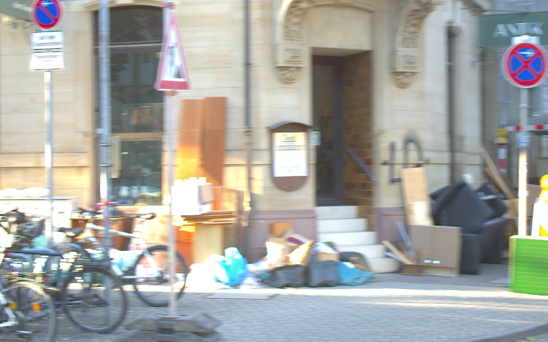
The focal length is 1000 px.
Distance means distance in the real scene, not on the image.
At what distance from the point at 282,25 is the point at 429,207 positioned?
347 cm

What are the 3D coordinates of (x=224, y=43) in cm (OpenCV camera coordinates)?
(-70, -178, 1410)

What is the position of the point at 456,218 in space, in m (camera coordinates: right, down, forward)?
(2.70, 0.70, 14.90)

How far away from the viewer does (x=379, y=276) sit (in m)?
13.3

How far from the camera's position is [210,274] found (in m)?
12.9

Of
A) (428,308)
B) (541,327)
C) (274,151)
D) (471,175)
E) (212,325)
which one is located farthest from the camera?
(471,175)

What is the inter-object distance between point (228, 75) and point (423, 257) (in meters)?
3.81

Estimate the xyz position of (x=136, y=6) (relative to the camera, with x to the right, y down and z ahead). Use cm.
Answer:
(-197, -236, 1441)

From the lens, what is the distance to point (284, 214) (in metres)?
14.0

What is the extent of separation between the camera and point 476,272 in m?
14.7

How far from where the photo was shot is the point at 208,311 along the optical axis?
35.6ft

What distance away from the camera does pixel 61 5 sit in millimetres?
11887

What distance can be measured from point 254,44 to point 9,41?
3794 mm

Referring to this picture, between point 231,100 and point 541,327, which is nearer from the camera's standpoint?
point 541,327

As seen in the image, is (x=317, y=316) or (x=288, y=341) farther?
(x=317, y=316)

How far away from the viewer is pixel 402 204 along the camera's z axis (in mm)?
14872

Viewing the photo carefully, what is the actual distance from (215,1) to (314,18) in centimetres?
142

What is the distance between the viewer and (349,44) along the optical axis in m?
14.7

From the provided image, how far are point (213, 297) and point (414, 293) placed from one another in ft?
8.07

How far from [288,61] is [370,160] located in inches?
89.4

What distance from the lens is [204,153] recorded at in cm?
1401

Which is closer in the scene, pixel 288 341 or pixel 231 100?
pixel 288 341

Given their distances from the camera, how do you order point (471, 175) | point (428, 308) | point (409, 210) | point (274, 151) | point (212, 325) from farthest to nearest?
point (471, 175)
point (409, 210)
point (274, 151)
point (428, 308)
point (212, 325)
